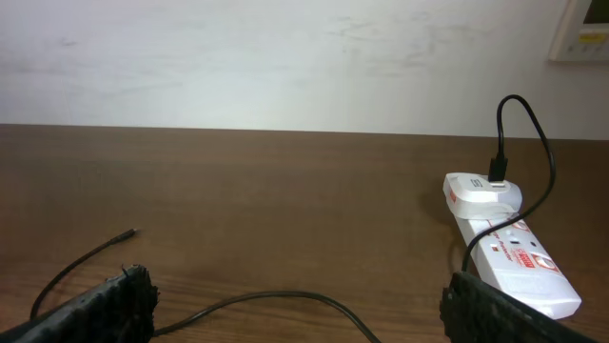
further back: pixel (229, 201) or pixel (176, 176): Pixel (176, 176).
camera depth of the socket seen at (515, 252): 29.3cm.
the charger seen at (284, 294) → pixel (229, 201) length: 17.6cm.
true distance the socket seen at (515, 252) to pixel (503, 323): 27.8cm.
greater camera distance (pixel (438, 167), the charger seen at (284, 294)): Pixel (438, 167).
